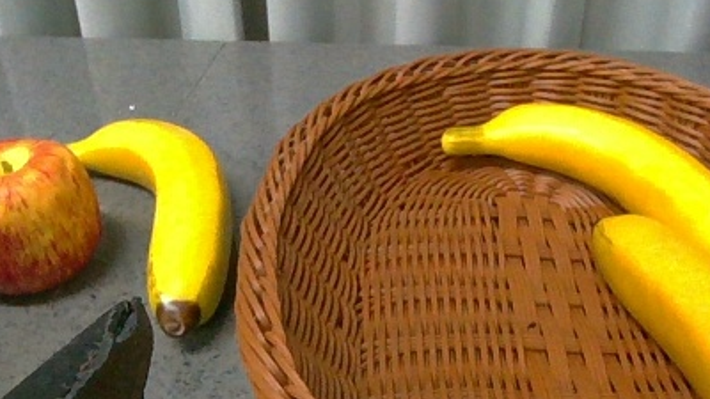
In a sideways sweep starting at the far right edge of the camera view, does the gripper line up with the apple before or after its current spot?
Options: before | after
after

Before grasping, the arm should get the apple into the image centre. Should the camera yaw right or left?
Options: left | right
left

